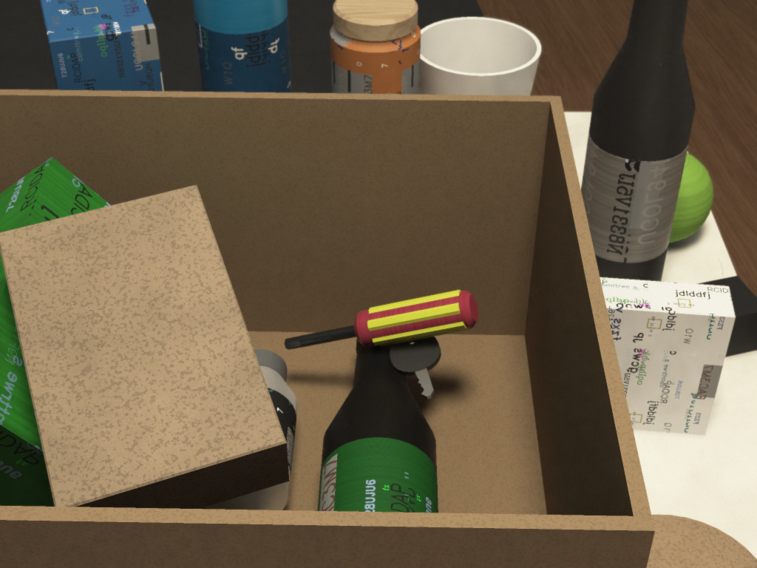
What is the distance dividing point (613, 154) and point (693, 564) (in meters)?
0.241

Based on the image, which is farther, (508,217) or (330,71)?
(330,71)

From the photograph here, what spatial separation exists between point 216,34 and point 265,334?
219 mm

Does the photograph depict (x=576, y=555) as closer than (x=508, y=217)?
Yes

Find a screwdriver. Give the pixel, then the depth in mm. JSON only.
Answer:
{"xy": [402, 322], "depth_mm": 622}

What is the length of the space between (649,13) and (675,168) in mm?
99

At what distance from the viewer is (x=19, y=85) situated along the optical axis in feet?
3.228

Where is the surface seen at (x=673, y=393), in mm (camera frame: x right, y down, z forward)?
(165, 61, 639)

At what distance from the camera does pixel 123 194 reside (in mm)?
660

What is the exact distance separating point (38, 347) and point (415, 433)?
200 millimetres

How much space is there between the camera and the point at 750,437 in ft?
2.153

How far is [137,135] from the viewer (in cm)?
63.5

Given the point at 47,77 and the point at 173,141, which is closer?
the point at 173,141

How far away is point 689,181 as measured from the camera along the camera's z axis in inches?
30.09

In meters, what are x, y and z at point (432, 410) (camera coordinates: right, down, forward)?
(0.032, 0.074, 0.668)

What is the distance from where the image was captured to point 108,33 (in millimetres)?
655

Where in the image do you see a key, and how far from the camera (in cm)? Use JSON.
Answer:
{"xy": [417, 360], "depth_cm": 62.7}

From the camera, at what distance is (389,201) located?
66.0cm

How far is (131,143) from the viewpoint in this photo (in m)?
0.639
